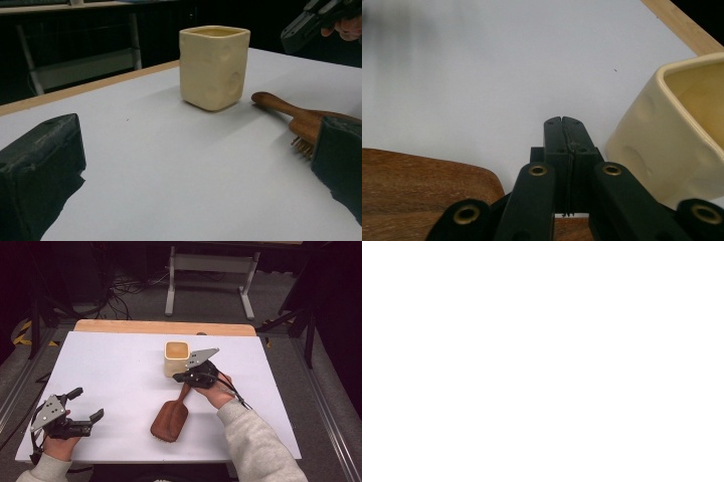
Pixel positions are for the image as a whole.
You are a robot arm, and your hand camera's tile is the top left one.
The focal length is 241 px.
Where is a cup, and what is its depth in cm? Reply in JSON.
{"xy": [215, 67], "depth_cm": 32.0}
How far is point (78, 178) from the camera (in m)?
0.083
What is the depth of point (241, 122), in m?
0.337
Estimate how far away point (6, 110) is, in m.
0.403
